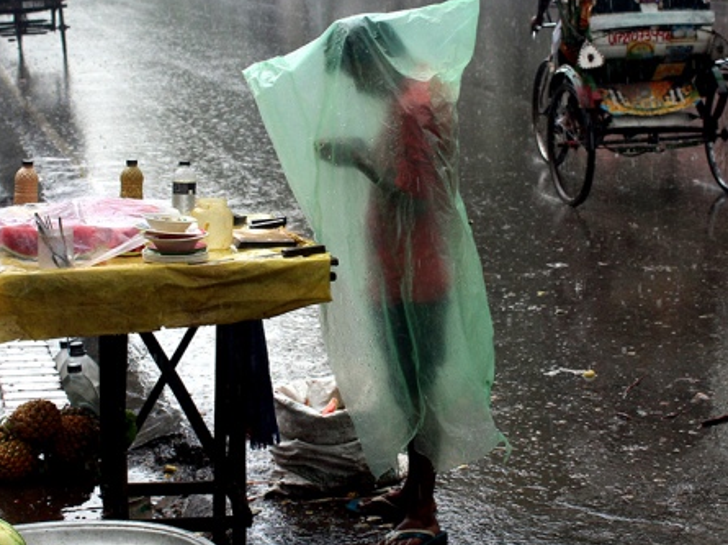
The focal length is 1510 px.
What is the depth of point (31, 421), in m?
5.000
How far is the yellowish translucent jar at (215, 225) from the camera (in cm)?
436.3
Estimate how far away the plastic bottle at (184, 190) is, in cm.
478.5
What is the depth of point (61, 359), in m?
5.992
